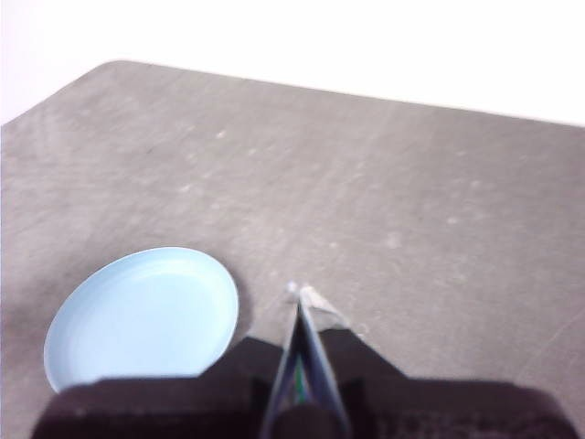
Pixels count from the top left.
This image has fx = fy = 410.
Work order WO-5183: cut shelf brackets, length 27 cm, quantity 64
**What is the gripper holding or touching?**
There is something pale with a bit of green at its fingers, but it isn't clear what it is or whether it is being held.

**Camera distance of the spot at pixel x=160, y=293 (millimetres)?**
486 mm.

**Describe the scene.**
A light blue plate sits on a worn, grey-brown surface with pale marks, against a white background. A dark gripper reaches in from the bottom edge, with something pale and a bit of green by its fingers.

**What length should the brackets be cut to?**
The brackets should be cut to 27 cm.

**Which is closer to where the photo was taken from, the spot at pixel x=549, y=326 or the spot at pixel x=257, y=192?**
The spot at pixel x=549, y=326.

